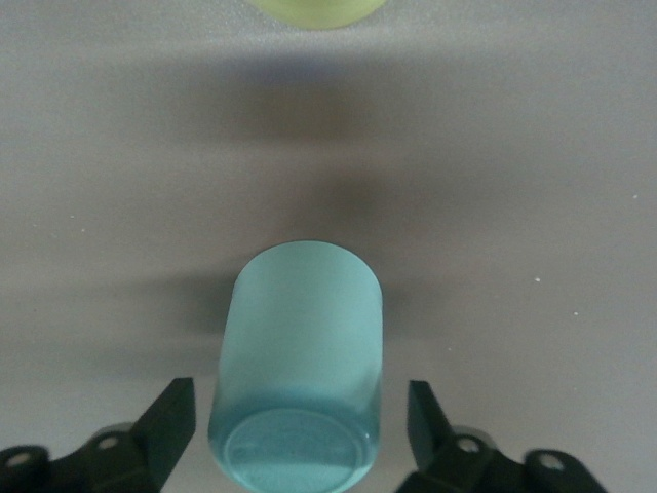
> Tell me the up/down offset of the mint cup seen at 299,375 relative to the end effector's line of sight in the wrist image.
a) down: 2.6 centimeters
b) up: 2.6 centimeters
b
